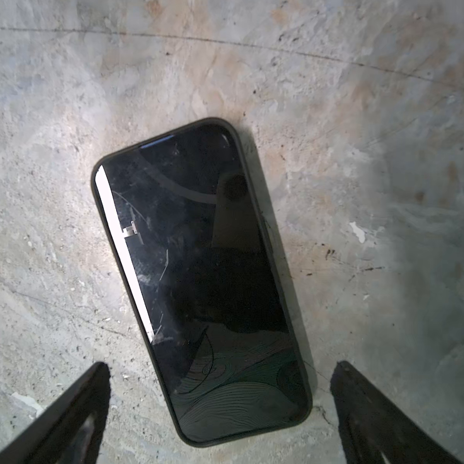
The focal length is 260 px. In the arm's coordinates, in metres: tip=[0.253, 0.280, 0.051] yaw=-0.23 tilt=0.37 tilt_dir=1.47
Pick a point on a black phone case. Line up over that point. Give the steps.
Black phone case: pixel (219, 121)
Going straight down, the gripper lands at: (218, 327)
Gap right in the picture ≈ 0.001 m
Gap up in the picture ≈ 0.092 m
Picture right, in the arm's axes = (cos(yaw), sin(yaw)) = (cos(-0.23), sin(-0.23)) = (0.974, -0.228)
Picture up, in the arm's axes = (-sin(yaw), cos(yaw)) = (0.228, 0.974)
Move = gap right × picture right + gap up × picture up = 0.001 × (0.974, -0.228) + 0.092 × (0.228, 0.974) = (0.022, 0.089) m
Goal = tip + move = (0.253, 0.280) + (0.022, 0.089) = (0.275, 0.369) m
Length of the move = √(0.022² + 0.089²) = 0.092 m
Already lined up (within 0.02 m)? 0.092 ≥ 0.02, so no
